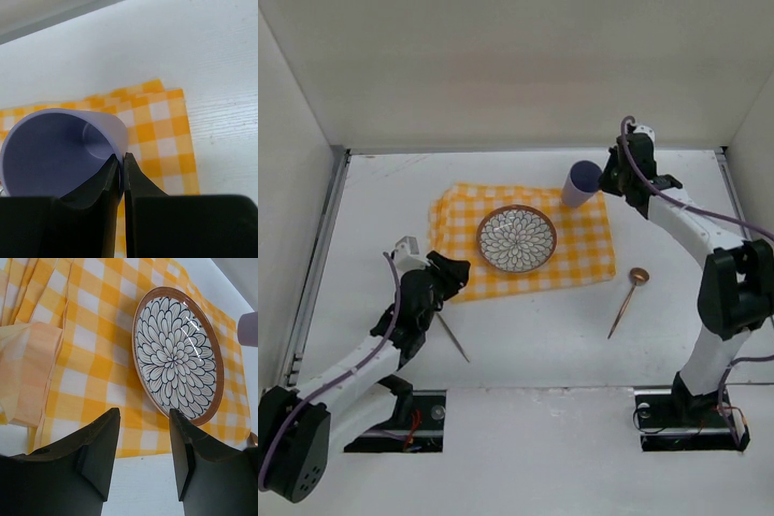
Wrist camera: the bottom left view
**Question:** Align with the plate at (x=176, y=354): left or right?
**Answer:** right

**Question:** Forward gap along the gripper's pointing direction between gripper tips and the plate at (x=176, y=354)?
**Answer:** about 173 mm

